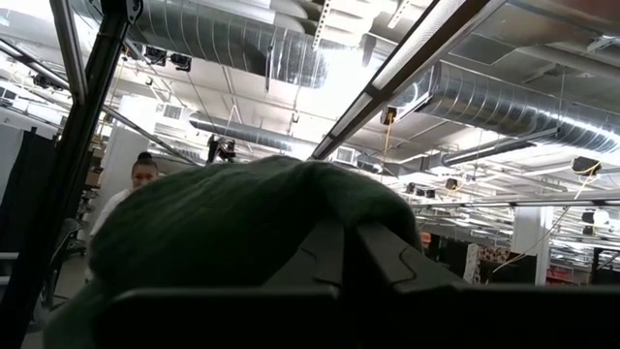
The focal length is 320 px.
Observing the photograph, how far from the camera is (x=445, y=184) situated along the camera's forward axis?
4.68m

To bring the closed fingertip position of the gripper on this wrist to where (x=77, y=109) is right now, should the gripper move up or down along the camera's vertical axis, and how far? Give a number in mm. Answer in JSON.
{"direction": "up", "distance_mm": 130}

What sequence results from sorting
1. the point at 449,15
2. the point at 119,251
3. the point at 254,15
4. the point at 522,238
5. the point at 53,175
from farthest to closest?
1. the point at 522,238
2. the point at 254,15
3. the point at 449,15
4. the point at 53,175
5. the point at 119,251

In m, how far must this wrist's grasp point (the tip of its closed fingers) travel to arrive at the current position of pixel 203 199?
0.05

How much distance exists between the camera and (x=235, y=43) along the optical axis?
2.28 meters

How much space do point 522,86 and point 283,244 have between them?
295.4 cm

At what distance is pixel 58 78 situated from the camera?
276.9cm

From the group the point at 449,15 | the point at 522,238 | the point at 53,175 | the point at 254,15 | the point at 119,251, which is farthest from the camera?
the point at 522,238

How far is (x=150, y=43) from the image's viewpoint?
7.699 feet

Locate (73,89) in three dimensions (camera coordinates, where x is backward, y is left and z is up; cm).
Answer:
(-50.3, 38.0, 13.8)

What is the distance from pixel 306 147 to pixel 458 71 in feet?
8.54

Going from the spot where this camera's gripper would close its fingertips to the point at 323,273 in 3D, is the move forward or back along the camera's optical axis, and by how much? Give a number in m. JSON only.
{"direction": "back", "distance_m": 0.046}

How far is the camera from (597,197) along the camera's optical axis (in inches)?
138.86

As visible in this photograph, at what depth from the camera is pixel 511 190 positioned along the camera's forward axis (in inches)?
171.65

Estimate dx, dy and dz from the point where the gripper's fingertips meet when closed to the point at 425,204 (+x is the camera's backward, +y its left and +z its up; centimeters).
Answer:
(-461.8, -176.9, -41.8)

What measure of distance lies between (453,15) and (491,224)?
14.384 feet

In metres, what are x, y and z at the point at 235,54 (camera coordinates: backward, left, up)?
(-2.372, 0.545, 0.912)

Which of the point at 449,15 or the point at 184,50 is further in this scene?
the point at 184,50

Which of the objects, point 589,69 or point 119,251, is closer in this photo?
point 119,251

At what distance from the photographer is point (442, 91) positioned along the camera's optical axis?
7.450 ft

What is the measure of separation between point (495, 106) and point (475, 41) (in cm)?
53.9

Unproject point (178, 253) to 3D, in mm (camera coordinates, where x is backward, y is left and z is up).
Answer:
(-105, 43, -26)

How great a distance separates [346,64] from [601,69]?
67.21 inches

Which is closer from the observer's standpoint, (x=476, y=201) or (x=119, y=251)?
(x=119, y=251)

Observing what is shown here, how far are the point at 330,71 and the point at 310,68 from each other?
0.16 meters

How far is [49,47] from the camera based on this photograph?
2519mm

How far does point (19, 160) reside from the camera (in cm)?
214.5
